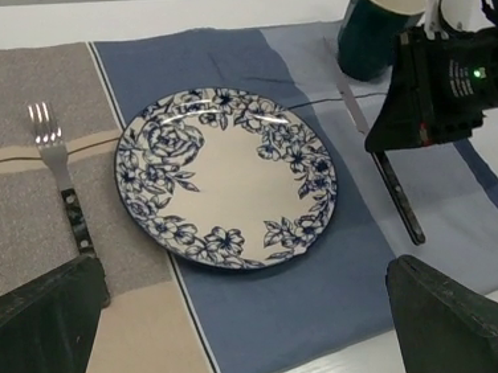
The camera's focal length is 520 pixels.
remaining gripper advance to the cloth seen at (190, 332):
103 mm
left/right shift for the cloth:
left 55 mm
